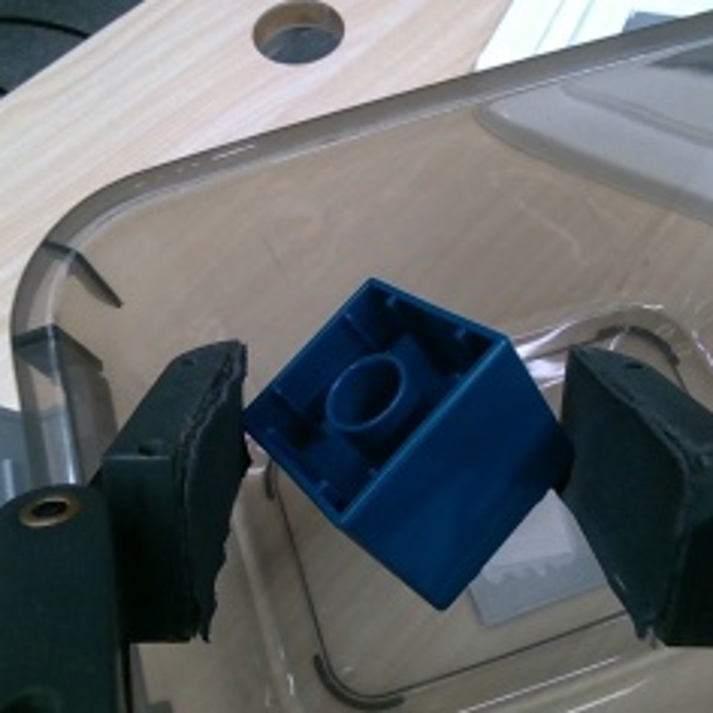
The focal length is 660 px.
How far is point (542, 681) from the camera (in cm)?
22.1
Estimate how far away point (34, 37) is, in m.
1.257
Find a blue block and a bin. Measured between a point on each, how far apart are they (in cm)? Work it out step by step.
Blue block: at (403, 433), depth ~ 9.4 cm
Bin: at (64, 273), depth ~ 14.7 cm
Offset across the image ~ 7.7 cm
Depth offset = 14.7 - 9.4 = 5.3 cm
Distance = sqrt(offset across the image**2 + depth offset**2) = sqrt(7.7**2 + 5.3**2) = 9.3 cm
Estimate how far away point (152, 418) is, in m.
0.081
